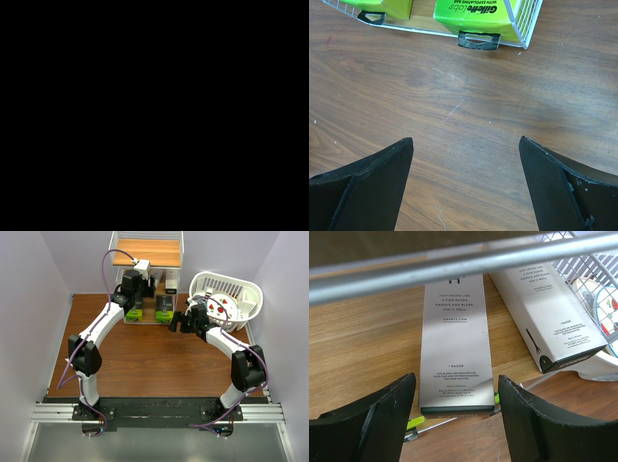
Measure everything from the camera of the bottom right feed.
Is the slim grey razor carton at x=456, y=337 on the gripper's line, within 3.3 centimeters? Format: JSON
Answer: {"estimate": true}
Which way is the wooden tier at x=367, y=341, left or right of the gripper jaws? Format: JSON
Answer: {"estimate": "left"}
Depth estimate for the wooden tier at x=367, y=341, please. Answer in centimetres. A rough figure will do. Format: JSON
Answer: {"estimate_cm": 19}
Could you estimate how far the slim grey razor carton at x=456, y=337 is from the camera? Answer in centimetres. A rough figure will do. Format: JSON
Answer: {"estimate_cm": 16}
